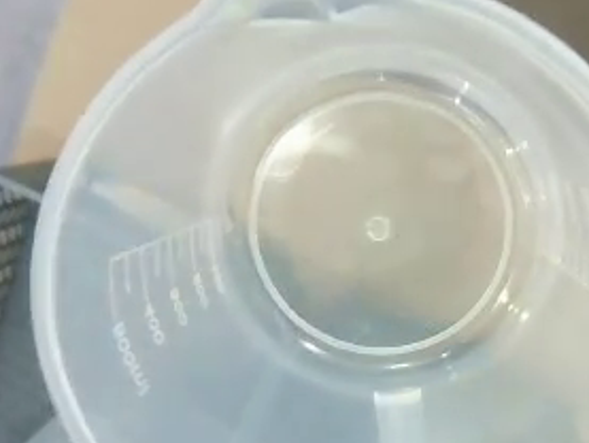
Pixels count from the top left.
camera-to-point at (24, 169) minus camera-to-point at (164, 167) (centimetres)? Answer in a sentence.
The depth offset of the point at (24, 169) relative to the point at (164, 167) is 32.4 cm.
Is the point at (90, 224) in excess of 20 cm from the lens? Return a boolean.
false
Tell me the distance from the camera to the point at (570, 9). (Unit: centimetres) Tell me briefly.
The point at (570, 9) sits 46.7 cm from the camera.
